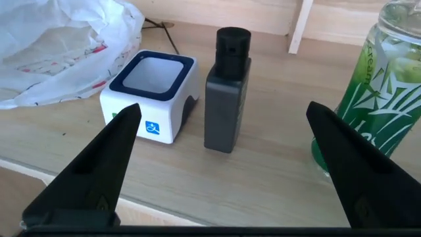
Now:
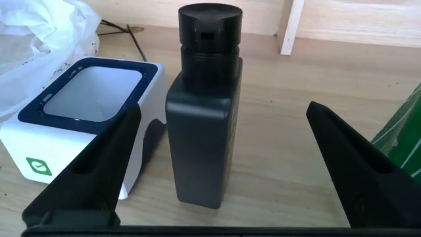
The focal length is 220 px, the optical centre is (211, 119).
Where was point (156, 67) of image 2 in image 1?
[192, 60]
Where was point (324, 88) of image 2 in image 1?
[319, 82]
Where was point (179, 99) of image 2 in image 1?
[214, 80]
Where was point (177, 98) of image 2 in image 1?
[213, 79]
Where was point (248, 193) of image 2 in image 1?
[250, 148]
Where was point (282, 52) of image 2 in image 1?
[290, 51]
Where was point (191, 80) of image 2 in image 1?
[221, 70]
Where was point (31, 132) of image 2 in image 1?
[118, 97]
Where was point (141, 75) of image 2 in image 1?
[182, 65]
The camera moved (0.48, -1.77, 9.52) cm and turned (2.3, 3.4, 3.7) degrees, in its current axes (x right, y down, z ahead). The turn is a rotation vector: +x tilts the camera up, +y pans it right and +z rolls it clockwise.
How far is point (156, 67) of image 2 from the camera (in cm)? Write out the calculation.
Same point in image 1: (192, 60)
Lens distortion: small
Corrected for the turn = (192, 60) rotated by (-2.3, -3.4, -3.7) degrees = (176, 71)
Disparity in x = 176 − 156 = 20 px
Pixels from centre = 176 − 211 = -35 px
Depth = (focal length × move right − pixels from centre × move ahead) ÷ disparity = (220 × 0.48 − (-35) × 9.52) ÷ 20 = (105.6 − (-333.2)) ÷ 20 = 438.8 ÷ 20 = 21.9 cm
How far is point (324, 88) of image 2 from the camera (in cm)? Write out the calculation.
Same point in image 1: (319, 82)
Lens distortion: small
Corrected for the turn = (319, 82) rotated by (-2.3, -3.4, -3.7) degrees = (300, 86)
Disparity in x = 300 − 324 = -24 px
Pixels from centre = 300 − 211 = 89 px
Depth = (focal length × move right − pixels from centre × move ahead) ÷ disparity = (220 × 0.48 − 89 × 9.52) ÷ (-24) = (105.6 − 847.28) ÷ (-24) = -741.68 ÷ (-24) = 30.9 cm
